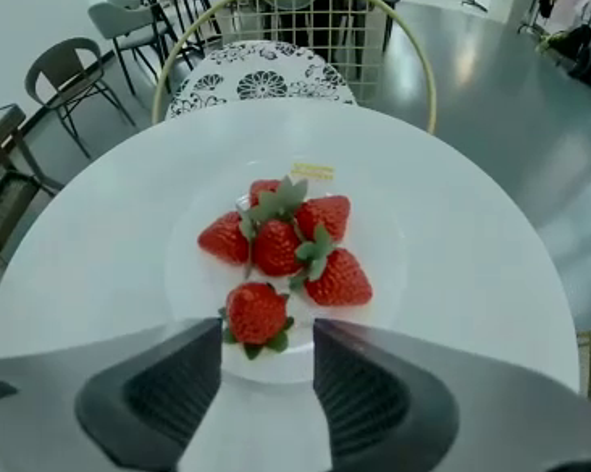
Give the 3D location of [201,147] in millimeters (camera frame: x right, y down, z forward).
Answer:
(-91, -85, 214)

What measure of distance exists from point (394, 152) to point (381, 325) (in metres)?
0.144

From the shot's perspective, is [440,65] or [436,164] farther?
[440,65]

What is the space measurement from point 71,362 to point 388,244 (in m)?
0.165

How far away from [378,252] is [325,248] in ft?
0.152

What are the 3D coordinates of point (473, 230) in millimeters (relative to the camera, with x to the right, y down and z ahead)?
(134, -1, 165)

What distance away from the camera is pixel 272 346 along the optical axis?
0.128m

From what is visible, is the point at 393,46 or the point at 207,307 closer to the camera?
the point at 207,307

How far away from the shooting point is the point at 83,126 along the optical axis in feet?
4.781

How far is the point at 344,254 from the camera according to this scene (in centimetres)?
13.0

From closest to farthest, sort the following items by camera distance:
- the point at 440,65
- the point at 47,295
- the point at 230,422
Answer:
the point at 230,422 → the point at 47,295 → the point at 440,65

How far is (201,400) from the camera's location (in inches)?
3.73

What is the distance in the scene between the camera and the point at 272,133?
0.713 ft

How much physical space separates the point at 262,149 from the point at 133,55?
325.3 cm

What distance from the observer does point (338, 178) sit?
18.8 centimetres

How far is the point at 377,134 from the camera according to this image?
0.211 metres

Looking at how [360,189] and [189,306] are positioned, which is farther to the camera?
[360,189]

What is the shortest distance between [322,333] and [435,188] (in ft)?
0.491

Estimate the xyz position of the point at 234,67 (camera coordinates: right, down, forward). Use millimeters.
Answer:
(-125, -363, 437)

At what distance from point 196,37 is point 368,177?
2.716m

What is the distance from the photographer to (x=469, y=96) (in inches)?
58.45

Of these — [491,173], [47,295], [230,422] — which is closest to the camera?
[230,422]

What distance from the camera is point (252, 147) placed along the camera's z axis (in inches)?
8.28
